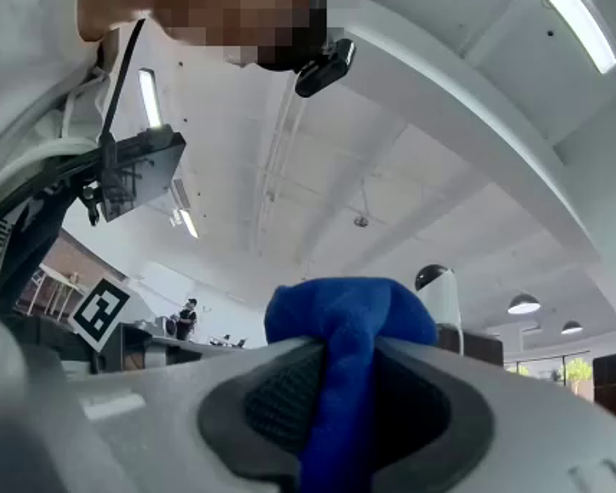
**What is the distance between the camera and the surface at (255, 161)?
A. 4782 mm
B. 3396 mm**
B

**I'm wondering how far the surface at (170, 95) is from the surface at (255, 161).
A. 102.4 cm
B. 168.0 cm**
B

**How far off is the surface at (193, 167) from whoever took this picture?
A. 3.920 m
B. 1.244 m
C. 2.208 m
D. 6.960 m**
A

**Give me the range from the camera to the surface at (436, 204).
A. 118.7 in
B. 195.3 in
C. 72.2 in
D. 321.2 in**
A

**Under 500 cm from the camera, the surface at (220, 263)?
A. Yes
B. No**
B

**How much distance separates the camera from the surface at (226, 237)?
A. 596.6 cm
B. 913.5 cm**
A

